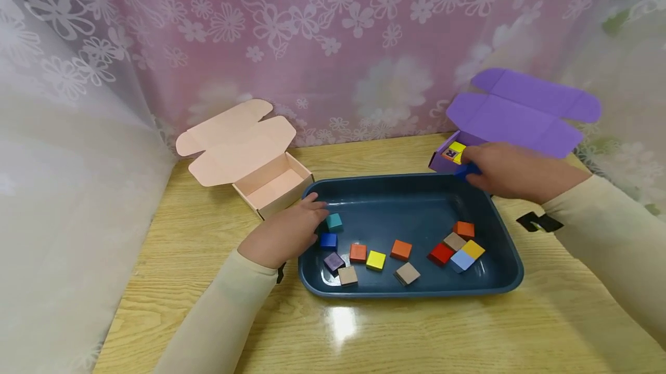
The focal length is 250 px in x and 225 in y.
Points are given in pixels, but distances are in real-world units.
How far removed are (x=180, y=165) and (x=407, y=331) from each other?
0.66 meters

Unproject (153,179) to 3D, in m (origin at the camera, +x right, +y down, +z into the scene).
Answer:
(-0.397, -0.019, 0.574)

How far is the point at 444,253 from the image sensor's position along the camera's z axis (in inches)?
17.24

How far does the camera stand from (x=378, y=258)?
1.427 feet

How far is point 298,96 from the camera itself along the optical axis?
1.831 ft

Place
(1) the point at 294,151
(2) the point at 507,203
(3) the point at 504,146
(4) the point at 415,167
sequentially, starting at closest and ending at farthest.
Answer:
1. (3) the point at 504,146
2. (2) the point at 507,203
3. (4) the point at 415,167
4. (1) the point at 294,151

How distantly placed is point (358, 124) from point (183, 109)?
402 mm

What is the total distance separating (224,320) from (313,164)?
41.6 cm

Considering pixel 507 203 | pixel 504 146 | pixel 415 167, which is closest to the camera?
pixel 504 146

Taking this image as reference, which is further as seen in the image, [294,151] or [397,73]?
[294,151]

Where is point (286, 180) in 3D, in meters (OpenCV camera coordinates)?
(-0.097, -0.018, 0.602)

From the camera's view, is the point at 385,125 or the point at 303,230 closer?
the point at 303,230

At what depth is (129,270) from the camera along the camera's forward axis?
48.7cm

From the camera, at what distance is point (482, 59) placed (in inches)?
20.17

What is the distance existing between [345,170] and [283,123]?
0.630 ft

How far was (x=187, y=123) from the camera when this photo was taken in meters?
0.58

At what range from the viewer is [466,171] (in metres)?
0.43

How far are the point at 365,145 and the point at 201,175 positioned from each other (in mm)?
405

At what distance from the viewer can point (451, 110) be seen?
0.58 meters

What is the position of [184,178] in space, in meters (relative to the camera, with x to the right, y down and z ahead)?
(-0.357, -0.024, 0.632)

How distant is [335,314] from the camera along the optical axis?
0.42 m

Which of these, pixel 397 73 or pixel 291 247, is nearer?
pixel 291 247

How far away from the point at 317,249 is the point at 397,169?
289 millimetres
